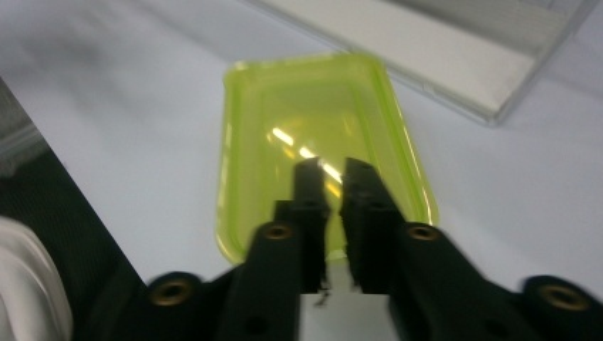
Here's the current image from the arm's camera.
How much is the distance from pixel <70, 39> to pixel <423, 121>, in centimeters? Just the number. 39
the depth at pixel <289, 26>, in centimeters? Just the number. 33
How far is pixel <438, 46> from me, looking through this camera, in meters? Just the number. 0.28
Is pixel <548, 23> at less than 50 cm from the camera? Yes
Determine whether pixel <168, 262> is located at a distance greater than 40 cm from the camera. No
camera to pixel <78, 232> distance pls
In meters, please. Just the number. 0.24
